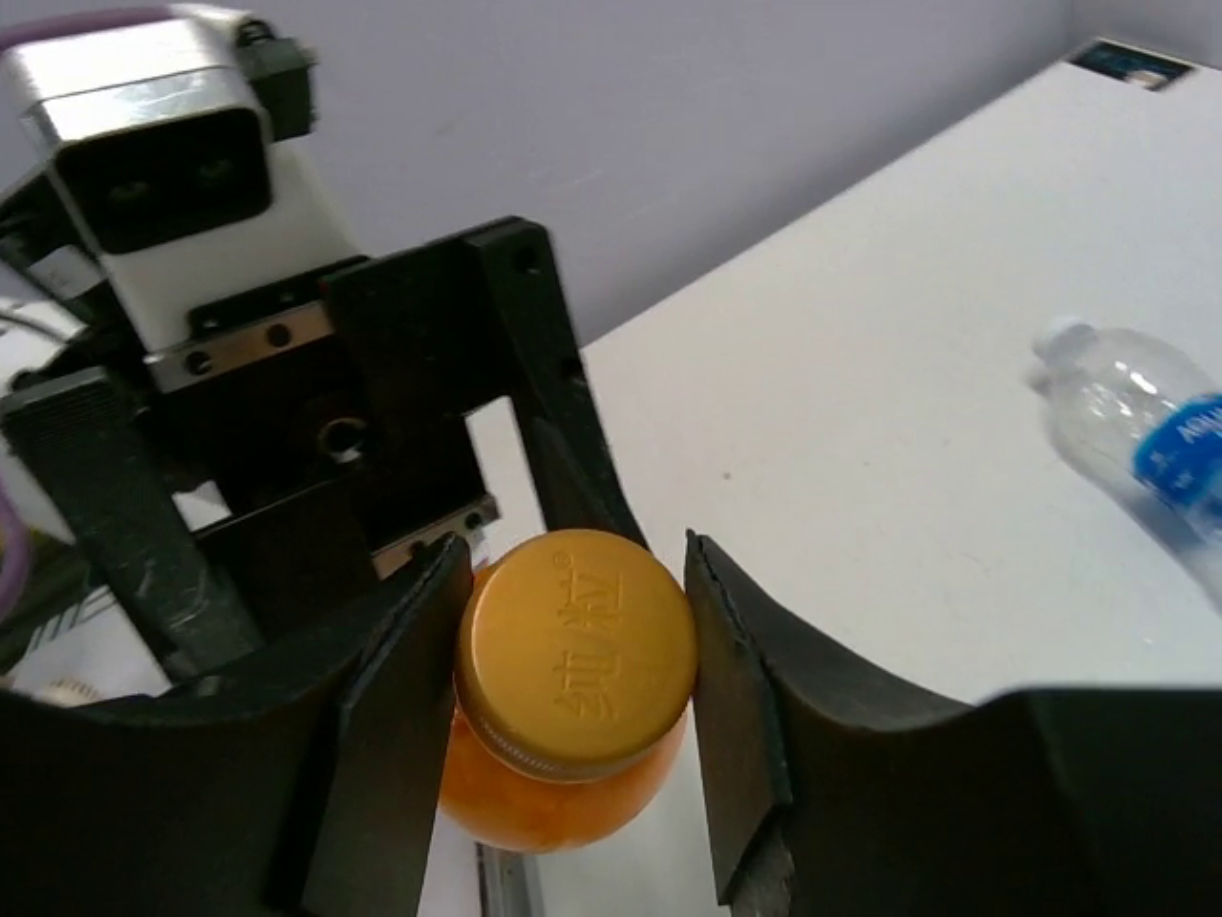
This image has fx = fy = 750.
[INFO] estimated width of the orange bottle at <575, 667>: 1.5 in
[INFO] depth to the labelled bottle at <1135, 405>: 16.2 in
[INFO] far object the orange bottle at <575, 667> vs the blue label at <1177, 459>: the blue label
